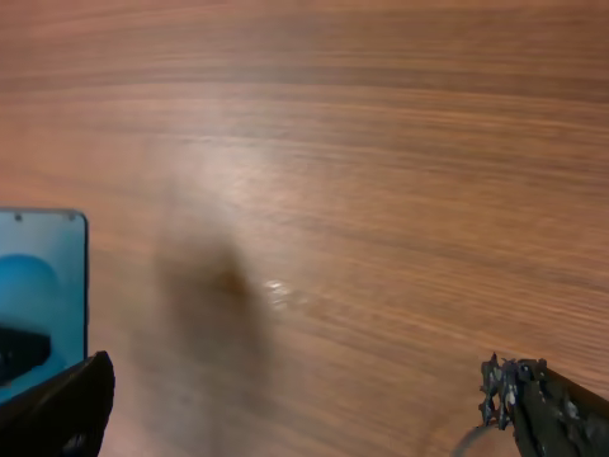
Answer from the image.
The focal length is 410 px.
the phone seen at <9, 283> sideways distance from gripper:
161 millimetres to the left
